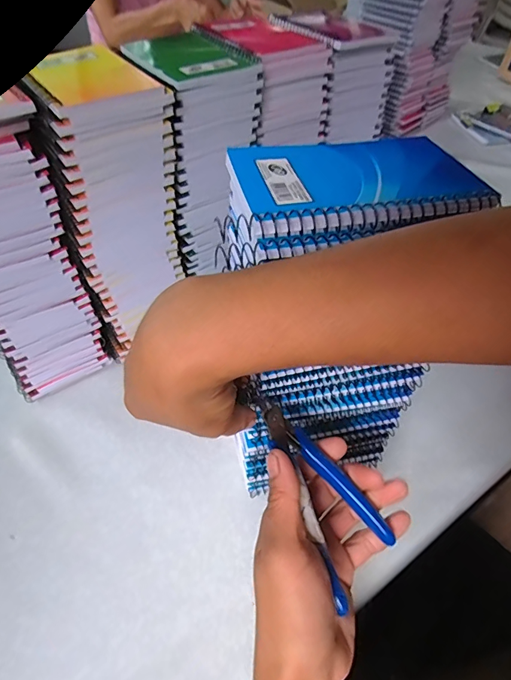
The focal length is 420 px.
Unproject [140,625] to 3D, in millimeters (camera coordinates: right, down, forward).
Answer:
(-89, 221, 323)

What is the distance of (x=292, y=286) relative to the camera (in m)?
0.16

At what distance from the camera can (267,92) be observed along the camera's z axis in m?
0.40

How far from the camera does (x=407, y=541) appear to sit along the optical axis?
37.5cm

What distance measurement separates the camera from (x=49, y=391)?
0.46 m

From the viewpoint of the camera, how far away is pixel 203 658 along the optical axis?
1.012ft

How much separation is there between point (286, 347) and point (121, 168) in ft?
0.85

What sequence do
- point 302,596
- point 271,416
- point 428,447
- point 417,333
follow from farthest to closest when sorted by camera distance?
point 428,447
point 271,416
point 302,596
point 417,333

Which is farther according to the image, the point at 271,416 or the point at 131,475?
the point at 131,475

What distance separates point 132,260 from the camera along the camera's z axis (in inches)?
16.00

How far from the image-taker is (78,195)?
340 millimetres

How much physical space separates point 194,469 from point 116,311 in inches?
7.20

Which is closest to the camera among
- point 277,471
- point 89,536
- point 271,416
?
point 277,471

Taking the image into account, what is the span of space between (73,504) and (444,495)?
1.140ft

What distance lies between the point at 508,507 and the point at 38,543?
1.08m

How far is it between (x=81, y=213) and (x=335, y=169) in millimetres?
222

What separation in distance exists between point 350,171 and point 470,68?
138.5cm

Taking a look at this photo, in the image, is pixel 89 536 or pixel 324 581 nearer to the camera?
pixel 324 581

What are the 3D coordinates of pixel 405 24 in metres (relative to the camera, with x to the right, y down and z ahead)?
(0.272, -0.572, 0.756)

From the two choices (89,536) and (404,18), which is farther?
(404,18)

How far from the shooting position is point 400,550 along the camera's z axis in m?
0.37

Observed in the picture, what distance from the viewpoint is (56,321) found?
0.42 meters

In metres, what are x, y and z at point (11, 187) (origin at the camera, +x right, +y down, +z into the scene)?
(-0.187, -0.117, 0.320)
